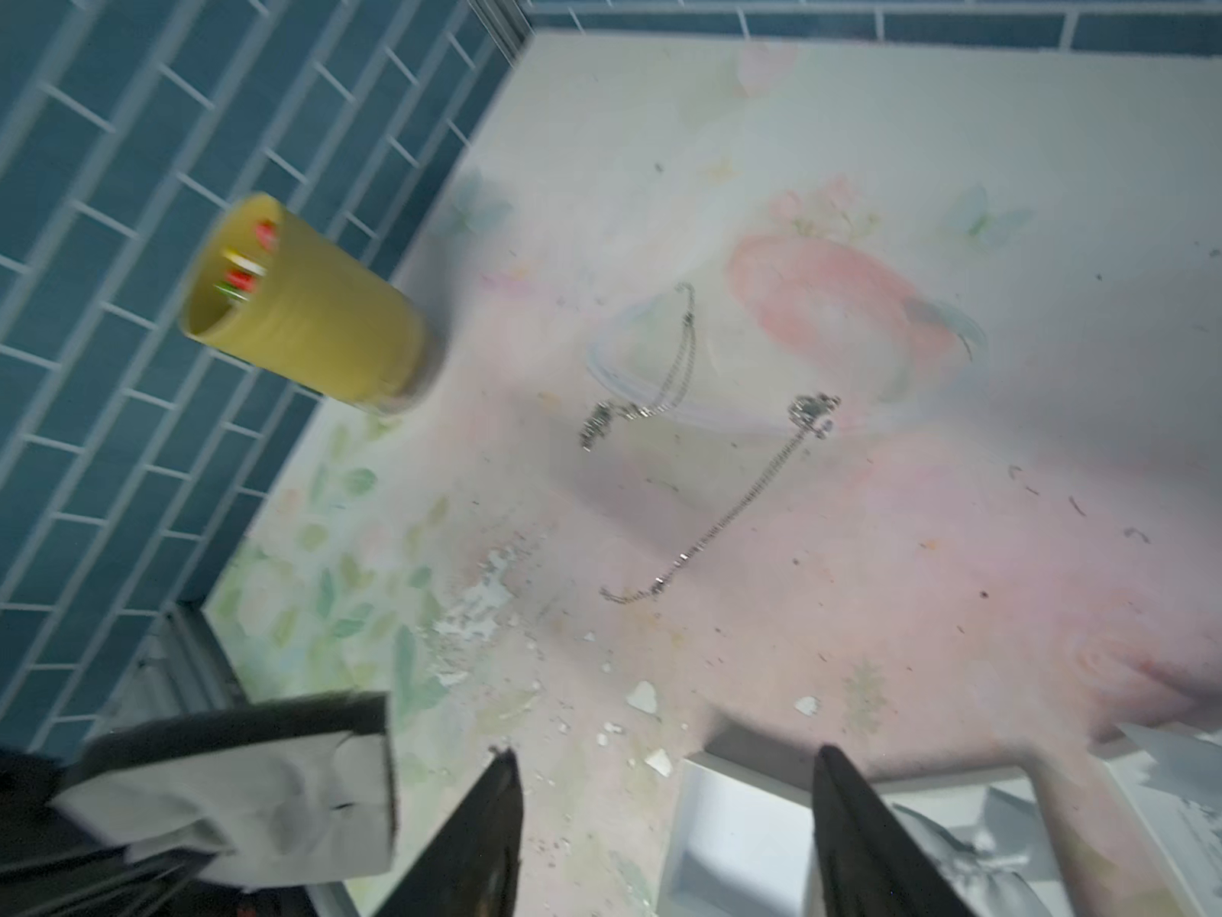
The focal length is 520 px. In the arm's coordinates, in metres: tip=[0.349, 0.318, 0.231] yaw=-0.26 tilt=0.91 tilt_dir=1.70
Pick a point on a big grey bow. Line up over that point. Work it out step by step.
Big grey bow: pixel (1220, 785)
Going straight down, the gripper lands at: (830, 713)
Error right in the image ≈ 0.147 m
Error up in the image ≈ -0.019 m
Image right, in the arm's axes = (cos(yaw), sin(yaw)) = (cos(-0.26), sin(-0.26)) = (0.966, -0.257)
Image up, in the arm's axes = (-sin(yaw), cos(yaw)) = (0.257, 0.966)
Move = error right × image right + error up × image up = 0.147 × (0.966, -0.257) + (-0.019) × (0.257, 0.966) = (0.137, -0.056) m
New position = tip + move = (0.349, 0.318) + (0.137, -0.056) = (0.486, 0.262) m
Distance to move = √(0.137² + (-0.056)²) = 0.148 m
Lined up before moving (within 0.02 m)? 0.148 ≥ 0.02, so no
